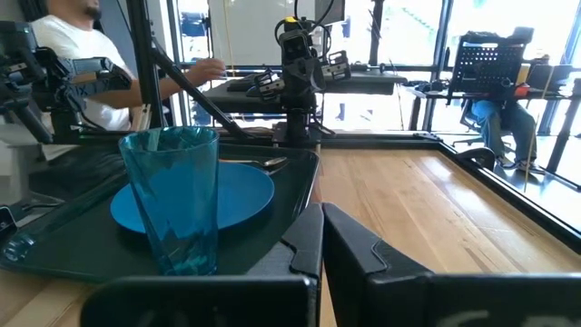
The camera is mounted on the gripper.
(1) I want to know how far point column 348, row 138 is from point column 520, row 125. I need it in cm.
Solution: 283.1 cm
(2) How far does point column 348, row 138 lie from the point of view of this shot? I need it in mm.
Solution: 806 mm
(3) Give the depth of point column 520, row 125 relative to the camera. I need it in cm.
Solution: 279.0 cm
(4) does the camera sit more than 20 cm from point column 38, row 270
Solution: Yes
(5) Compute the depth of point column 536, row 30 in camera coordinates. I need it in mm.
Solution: 2080 mm
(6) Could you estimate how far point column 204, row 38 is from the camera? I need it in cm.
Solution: 335.2 cm
